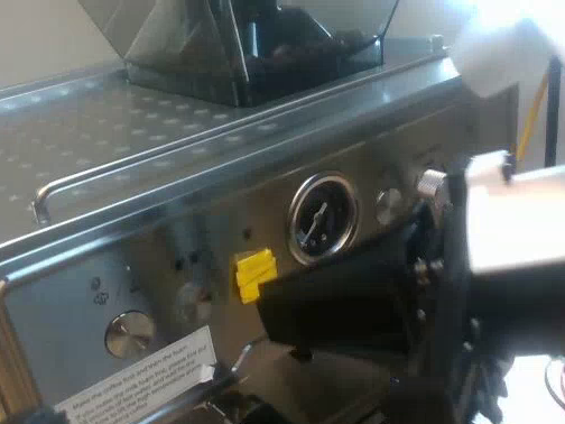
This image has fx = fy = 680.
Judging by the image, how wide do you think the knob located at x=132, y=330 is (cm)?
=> About 1.9cm.
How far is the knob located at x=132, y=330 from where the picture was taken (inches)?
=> About 10.2in.
